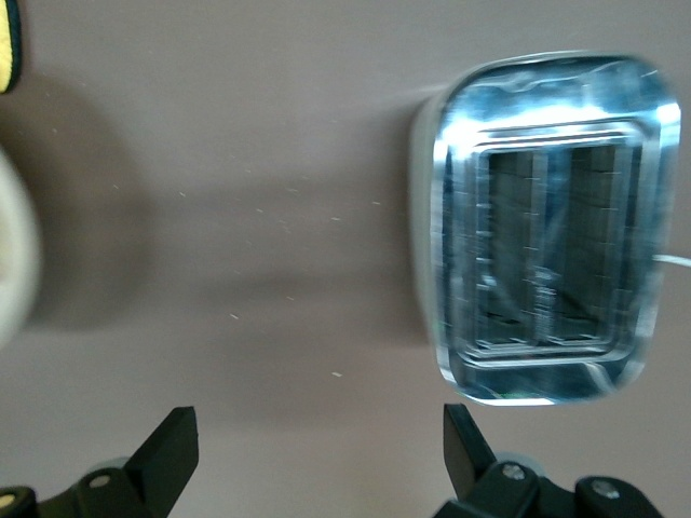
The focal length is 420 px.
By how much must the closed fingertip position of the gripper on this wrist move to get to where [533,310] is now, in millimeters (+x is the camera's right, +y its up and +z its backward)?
(147, 23, -142)

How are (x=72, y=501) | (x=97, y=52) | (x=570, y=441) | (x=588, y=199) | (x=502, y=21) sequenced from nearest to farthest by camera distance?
(x=72, y=501) < (x=588, y=199) < (x=502, y=21) < (x=97, y=52) < (x=570, y=441)

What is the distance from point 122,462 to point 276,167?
0.465 m

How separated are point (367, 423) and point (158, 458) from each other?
1.496 feet

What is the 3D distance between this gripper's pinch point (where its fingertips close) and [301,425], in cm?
41.7

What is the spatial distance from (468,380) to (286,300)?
249 mm

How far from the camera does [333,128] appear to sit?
0.439 m

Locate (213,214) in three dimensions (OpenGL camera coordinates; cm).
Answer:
(-15.3, 5.3, -47.2)

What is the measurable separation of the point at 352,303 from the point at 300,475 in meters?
0.265

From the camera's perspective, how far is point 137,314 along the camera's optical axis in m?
0.514

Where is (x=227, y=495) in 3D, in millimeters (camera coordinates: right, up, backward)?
(-172, -334, -588)

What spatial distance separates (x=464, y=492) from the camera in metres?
0.119

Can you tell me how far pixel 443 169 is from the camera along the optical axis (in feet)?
0.893

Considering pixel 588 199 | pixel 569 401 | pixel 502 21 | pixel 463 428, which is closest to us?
pixel 463 428

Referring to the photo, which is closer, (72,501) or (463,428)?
(72,501)

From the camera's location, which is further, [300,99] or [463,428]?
[300,99]

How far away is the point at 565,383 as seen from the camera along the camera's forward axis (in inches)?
12.38

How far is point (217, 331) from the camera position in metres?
0.514

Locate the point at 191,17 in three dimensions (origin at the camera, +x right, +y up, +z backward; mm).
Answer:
(-158, 245, -417)

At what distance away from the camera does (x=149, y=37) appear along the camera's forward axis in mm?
424

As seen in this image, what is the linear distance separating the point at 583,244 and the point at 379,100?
0.793 ft

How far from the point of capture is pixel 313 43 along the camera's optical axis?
1.368ft

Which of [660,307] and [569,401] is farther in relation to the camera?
[660,307]

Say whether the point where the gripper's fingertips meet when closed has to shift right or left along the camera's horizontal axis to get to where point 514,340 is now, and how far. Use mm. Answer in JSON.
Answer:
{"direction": "right", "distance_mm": 134}

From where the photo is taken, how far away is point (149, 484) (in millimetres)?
114

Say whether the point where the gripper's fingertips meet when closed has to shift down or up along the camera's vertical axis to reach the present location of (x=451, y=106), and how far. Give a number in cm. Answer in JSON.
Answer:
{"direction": "up", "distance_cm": 15.7}

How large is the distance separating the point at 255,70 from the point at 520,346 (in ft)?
1.189
